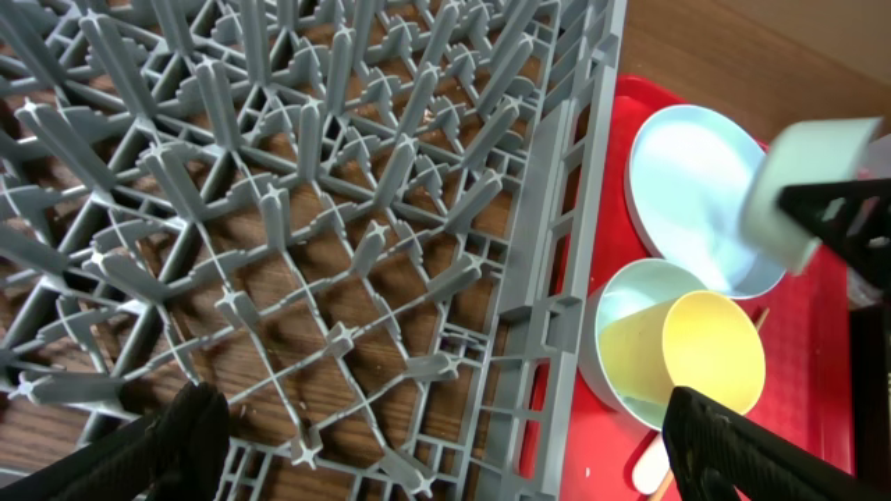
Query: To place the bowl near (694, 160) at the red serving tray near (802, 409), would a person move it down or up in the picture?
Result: down
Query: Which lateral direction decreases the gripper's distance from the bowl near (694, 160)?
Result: right
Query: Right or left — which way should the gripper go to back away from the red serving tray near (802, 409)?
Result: left
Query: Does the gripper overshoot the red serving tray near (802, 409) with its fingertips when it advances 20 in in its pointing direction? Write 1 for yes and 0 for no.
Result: 1
